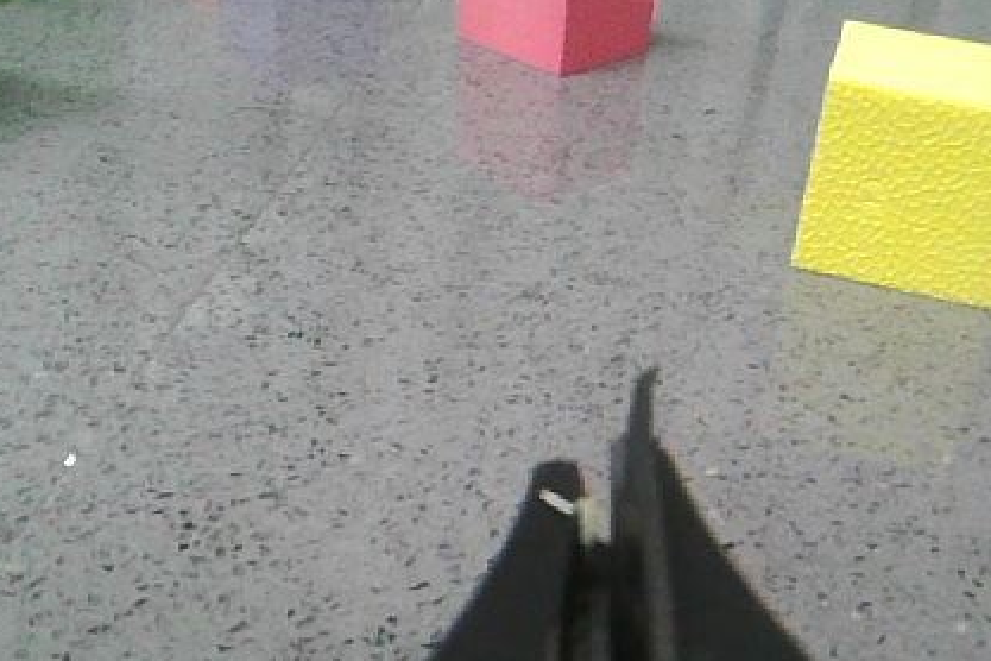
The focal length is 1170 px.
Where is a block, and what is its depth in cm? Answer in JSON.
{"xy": [932, 122], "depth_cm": 31.8}
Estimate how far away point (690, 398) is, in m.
0.281
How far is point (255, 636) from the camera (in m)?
0.205
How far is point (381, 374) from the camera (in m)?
0.278
